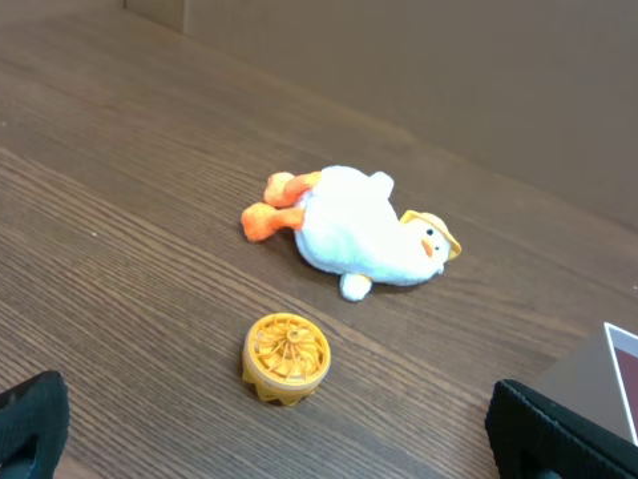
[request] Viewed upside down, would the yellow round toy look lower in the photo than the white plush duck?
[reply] no
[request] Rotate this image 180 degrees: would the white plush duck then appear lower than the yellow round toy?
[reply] yes
